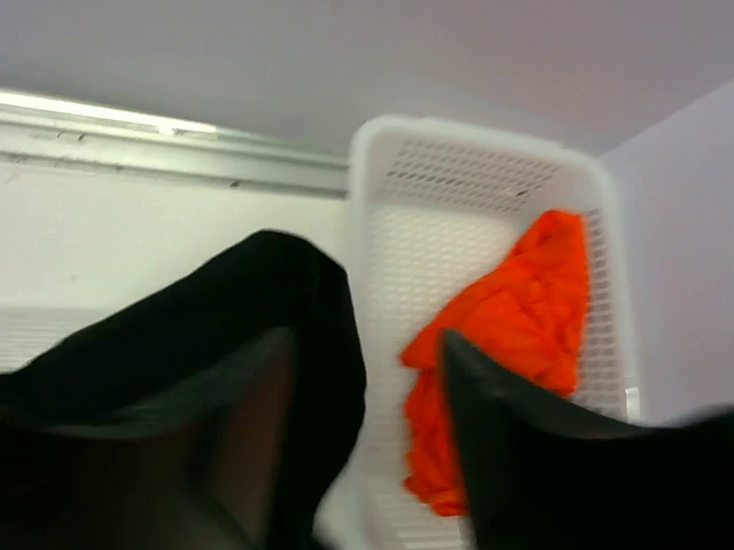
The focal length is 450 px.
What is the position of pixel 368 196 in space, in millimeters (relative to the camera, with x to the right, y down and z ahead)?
(6, -77, 456)

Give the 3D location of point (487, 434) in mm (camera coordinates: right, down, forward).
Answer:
(28, 37, 102)

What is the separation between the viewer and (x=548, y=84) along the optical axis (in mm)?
354

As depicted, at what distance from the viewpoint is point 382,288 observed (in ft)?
1.476

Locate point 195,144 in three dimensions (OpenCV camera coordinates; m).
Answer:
(-0.160, -0.123, 0.431)

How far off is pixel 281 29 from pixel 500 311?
11.73 inches

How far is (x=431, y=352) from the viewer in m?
0.425

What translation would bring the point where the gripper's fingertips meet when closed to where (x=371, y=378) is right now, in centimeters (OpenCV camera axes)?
(0.8, 7.9, 27.7)

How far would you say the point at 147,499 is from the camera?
67 mm

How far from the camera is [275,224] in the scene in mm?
438

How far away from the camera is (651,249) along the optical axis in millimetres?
408

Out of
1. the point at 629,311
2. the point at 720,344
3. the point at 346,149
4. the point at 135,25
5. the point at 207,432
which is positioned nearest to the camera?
the point at 207,432

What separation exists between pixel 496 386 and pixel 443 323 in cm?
33.3

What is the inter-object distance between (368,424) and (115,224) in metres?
0.289

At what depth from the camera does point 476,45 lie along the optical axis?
311 millimetres

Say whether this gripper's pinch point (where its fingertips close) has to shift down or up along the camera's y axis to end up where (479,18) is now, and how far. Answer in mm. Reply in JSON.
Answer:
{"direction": "up", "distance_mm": 184}

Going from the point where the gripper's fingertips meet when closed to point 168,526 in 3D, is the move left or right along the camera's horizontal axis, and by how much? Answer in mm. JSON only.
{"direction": "left", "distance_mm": 33}

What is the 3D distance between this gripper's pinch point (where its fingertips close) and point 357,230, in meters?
0.207

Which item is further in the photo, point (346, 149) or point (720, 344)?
point (346, 149)

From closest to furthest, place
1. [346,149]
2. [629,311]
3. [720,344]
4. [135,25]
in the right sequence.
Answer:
[135,25]
[720,344]
[629,311]
[346,149]

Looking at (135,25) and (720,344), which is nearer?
(135,25)

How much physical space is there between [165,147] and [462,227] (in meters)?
0.312

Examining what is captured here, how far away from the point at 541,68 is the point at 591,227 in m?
0.179

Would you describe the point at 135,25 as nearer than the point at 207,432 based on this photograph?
No

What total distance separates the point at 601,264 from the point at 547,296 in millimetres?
60

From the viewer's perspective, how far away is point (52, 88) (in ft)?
1.211

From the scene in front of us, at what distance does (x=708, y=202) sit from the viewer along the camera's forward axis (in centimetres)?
36.0
